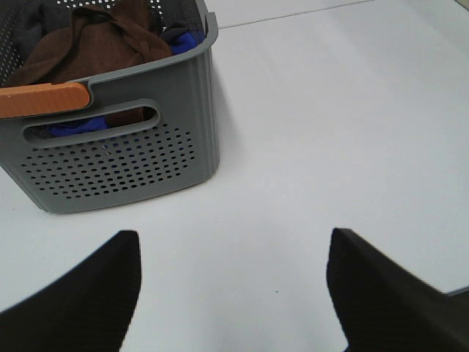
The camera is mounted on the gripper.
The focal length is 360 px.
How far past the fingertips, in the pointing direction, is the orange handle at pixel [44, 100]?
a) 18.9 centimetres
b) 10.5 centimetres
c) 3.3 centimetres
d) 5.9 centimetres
a)

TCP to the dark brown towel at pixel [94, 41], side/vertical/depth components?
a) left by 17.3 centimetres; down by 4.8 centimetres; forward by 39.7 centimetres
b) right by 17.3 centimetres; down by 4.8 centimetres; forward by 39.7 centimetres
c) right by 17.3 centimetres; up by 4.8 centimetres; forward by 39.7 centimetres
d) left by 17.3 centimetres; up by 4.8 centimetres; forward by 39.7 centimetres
d)

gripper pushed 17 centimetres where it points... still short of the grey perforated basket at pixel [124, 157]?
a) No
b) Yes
b)

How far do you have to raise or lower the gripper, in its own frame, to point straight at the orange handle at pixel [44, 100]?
up by 1.4 centimetres

